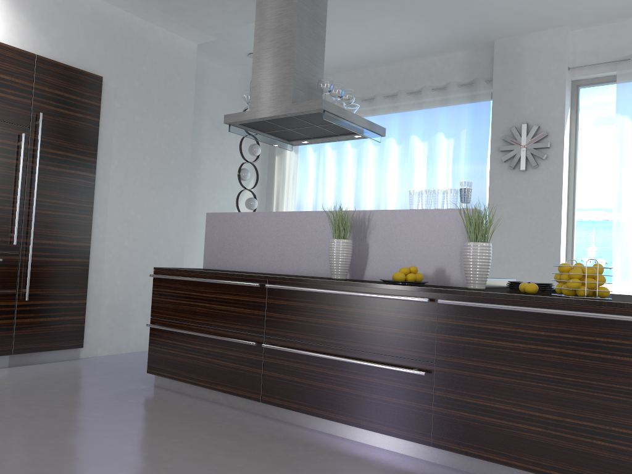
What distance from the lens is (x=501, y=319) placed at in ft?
8.15

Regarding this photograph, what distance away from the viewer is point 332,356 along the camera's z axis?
2.95 metres

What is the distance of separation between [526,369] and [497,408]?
227mm

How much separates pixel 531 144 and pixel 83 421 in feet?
15.8

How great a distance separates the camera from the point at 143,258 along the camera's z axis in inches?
209

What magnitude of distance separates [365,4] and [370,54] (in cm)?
128

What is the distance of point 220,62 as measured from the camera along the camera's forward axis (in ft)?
23.5

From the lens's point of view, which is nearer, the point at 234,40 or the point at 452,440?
the point at 452,440

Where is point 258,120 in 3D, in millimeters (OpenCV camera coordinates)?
(-448, -909, 4252)

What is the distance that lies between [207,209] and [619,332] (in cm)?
564

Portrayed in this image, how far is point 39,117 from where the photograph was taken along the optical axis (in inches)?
174

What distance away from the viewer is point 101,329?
4.97 m

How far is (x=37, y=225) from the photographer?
443 centimetres

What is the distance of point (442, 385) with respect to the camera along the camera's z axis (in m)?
2.63

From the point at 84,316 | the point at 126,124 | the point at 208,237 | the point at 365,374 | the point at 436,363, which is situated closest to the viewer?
the point at 436,363

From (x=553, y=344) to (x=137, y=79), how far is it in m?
4.43

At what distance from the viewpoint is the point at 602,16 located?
5.36 metres

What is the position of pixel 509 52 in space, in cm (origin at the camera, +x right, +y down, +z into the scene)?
(209, -200, 592)

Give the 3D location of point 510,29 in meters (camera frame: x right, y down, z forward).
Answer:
(2.04, -2.18, 5.74)

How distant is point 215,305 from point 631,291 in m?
3.94

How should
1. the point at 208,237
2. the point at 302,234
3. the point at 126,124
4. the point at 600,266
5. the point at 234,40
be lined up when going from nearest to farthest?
1. the point at 600,266
2. the point at 302,234
3. the point at 208,237
4. the point at 126,124
5. the point at 234,40

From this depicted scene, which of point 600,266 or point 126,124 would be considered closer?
point 600,266

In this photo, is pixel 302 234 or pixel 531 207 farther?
pixel 531 207
